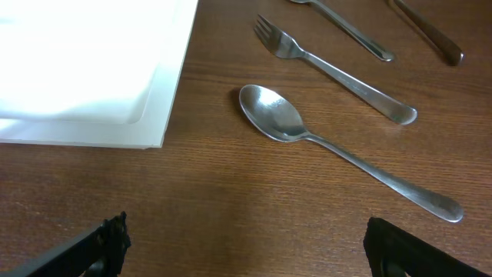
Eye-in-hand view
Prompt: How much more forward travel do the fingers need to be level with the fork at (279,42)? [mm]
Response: 215

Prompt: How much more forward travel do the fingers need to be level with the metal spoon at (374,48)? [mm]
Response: 224

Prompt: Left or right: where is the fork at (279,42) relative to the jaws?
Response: right

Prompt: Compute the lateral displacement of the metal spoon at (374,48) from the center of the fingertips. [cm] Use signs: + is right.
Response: 14.6

